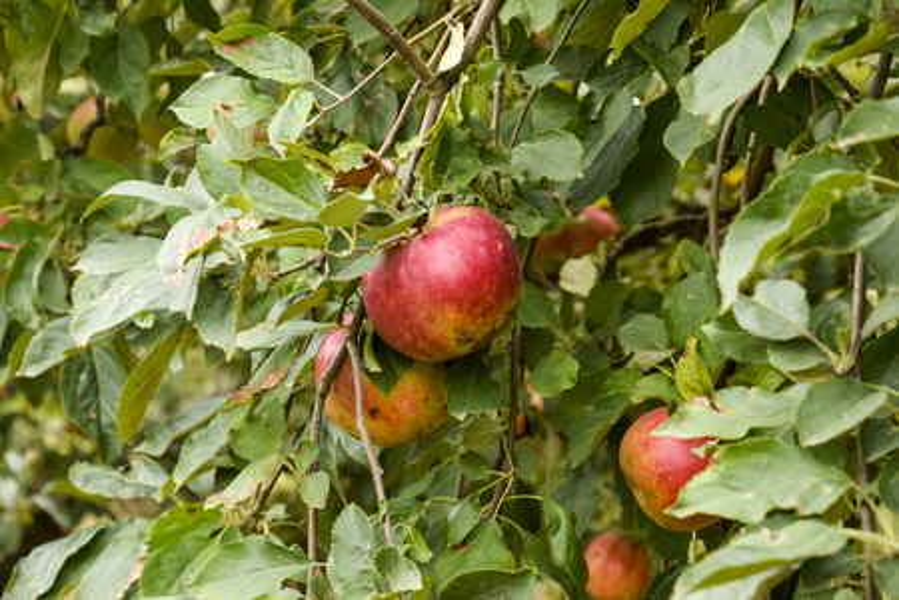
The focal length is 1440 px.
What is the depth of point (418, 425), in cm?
85.4
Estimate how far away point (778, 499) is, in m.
0.610
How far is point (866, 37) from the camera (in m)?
0.665
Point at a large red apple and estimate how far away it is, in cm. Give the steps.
Pixel: (446, 287)
Opposite edges: (384, 339), (508, 233)
Size in the image = √((508 - 384)² + (339 - 233)²) = 163 px
Real size ≈ 8.5 cm
Depth = focal length × real size / size in the image = 1440 × 8.5 / 163 = 75.1 cm
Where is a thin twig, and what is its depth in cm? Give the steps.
Pixel: (320, 419)
Opposite edges: (312, 575), (360, 305)
Size in the image = √((360 - 312)² + (575 - 305)²) = 274 px
Real size ≈ 15.3 cm
Depth = focal length × real size / size in the image = 1440 × 15.3 / 274 = 80.4 cm
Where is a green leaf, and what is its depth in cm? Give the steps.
Pixel: (762, 483)
Opposite edges: (682, 491), (846, 475)
Size in the image = √((846 - 682)² + (491 - 475)²) = 165 px
Real size ≈ 7.1 cm
Depth = focal length × real size / size in the image = 1440 × 7.1 / 165 = 62.0 cm
